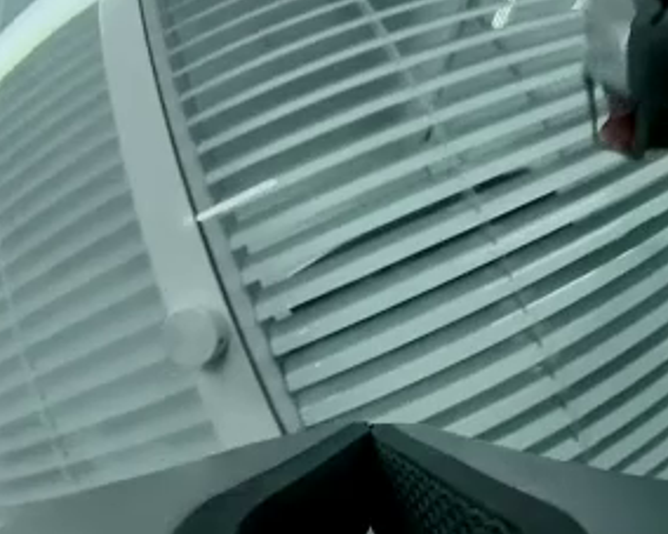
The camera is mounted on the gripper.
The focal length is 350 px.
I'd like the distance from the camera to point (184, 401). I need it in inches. 9.7 inches
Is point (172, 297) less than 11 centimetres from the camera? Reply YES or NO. NO
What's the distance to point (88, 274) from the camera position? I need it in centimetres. 26.1 centimetres
